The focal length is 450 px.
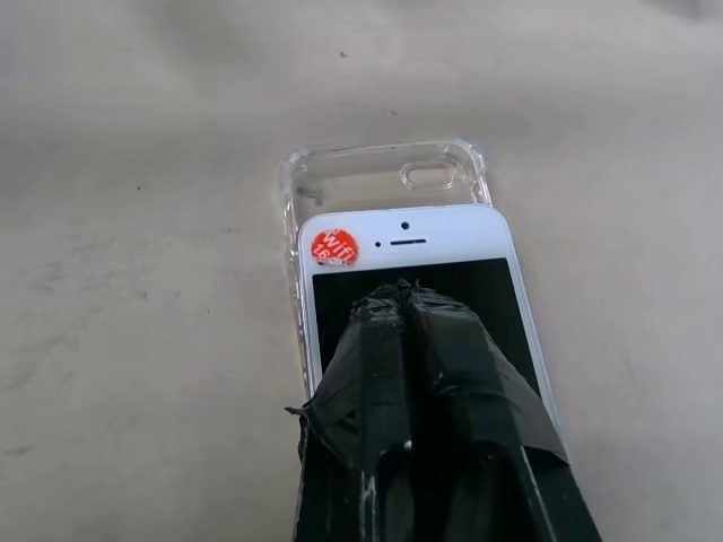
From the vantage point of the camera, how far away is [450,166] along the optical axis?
0.432ft

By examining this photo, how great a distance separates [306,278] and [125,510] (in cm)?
6.3

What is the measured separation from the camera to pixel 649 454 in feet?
0.360

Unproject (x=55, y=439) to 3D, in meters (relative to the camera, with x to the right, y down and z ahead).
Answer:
(-0.065, 0.037, 0.095)

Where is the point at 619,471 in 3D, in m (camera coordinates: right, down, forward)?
(0.064, 0.049, 0.108)

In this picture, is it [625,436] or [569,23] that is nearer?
[625,436]

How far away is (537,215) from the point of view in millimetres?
129

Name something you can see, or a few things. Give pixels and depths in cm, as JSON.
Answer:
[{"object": "orange sticker", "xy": [329, 246], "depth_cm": 11.2}, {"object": "case", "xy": [384, 182], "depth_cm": 12.9}, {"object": "phone", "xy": [463, 278], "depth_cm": 11.5}]

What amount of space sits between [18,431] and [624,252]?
0.159 meters

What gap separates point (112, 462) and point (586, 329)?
120 millimetres

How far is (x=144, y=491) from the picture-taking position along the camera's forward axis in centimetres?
9.4

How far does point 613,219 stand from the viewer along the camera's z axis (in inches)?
5.15

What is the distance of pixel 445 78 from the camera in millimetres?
139

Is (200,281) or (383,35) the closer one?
(200,281)

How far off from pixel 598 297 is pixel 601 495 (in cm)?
5.0

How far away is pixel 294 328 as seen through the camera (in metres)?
0.111

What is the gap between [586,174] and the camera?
13.5cm
